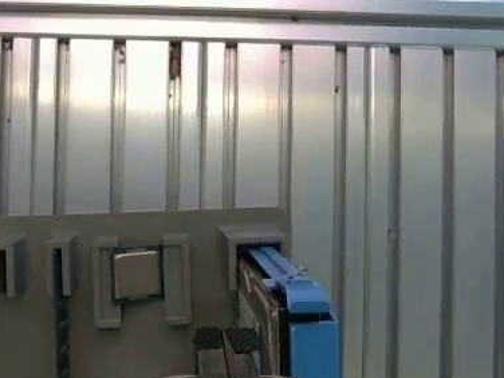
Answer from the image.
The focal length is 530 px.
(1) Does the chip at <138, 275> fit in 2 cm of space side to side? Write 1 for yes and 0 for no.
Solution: 0
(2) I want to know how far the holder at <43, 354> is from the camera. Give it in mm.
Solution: ~362 mm.
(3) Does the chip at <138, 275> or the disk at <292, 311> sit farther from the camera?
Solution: The chip.
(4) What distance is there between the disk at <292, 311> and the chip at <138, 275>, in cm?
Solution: ~16.4 cm.
